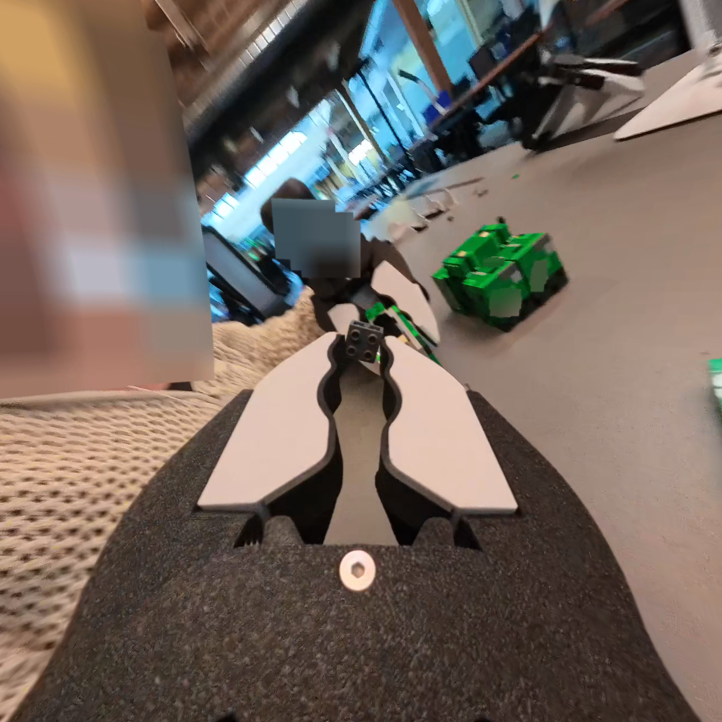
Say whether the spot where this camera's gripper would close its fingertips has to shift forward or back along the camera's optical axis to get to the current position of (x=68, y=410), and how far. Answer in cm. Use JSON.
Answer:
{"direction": "forward", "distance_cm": 11.3}

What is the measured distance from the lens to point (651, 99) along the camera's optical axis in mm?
405

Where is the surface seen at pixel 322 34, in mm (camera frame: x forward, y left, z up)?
(3939, 506, 4247)

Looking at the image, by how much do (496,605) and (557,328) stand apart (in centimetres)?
22.9

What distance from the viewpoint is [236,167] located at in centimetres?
491.6

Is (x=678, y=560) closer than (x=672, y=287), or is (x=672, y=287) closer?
(x=678, y=560)

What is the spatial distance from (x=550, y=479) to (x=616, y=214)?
12.86 inches

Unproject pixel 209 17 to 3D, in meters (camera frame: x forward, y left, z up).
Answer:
(3.394, 1.700, 3.849)

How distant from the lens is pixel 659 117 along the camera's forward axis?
350mm

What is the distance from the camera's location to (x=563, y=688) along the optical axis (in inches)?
1.51

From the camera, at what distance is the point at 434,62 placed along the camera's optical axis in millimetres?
3711

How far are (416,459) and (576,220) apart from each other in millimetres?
365

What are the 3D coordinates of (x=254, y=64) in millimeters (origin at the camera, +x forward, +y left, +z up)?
(3831, 1348, 3750)

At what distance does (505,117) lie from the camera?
305.2cm

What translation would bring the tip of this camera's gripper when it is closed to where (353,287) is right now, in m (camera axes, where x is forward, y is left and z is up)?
(0.152, 0.008, 0.062)

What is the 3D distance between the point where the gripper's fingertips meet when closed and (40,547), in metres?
0.236

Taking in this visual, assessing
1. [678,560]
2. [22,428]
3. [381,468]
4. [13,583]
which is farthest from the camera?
[22,428]

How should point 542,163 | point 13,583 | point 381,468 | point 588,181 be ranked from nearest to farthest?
point 381,468
point 13,583
point 588,181
point 542,163

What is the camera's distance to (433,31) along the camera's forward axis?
3.927 meters

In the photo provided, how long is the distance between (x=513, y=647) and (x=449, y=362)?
0.820 ft

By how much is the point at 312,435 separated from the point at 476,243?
25.6cm

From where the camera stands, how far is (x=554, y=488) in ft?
0.218

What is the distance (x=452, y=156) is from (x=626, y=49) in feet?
5.751

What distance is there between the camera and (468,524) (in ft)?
0.198

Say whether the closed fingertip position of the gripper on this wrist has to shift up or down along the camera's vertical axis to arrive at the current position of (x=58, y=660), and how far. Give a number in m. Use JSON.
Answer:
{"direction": "down", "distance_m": 0.052}

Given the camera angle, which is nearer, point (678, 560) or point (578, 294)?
point (678, 560)

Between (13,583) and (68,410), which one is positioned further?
(68,410)
